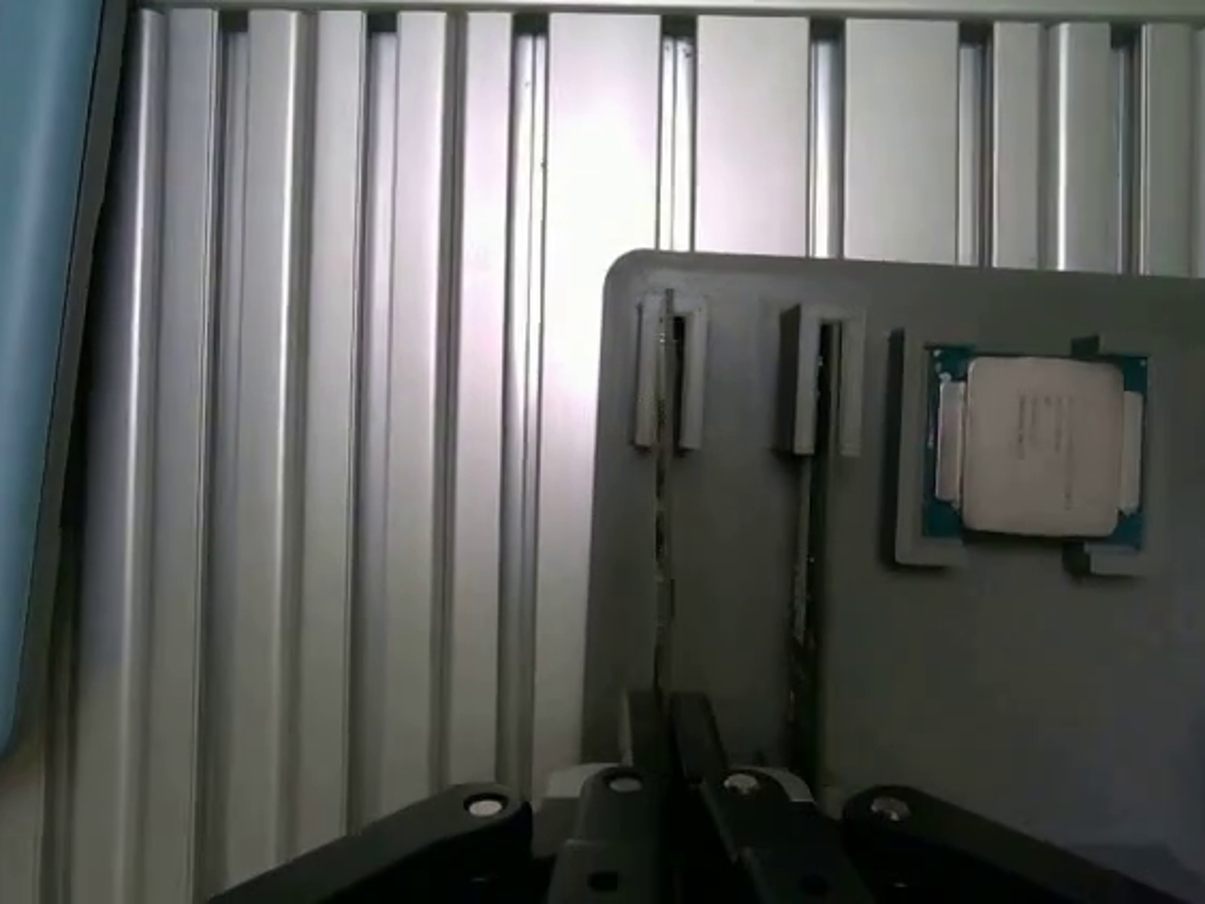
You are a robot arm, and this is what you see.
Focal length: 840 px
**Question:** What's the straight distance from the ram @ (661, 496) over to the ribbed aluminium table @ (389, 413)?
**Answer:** about 7.5 cm

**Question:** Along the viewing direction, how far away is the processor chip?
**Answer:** about 20.0 cm

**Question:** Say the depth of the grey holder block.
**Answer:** about 21.3 cm

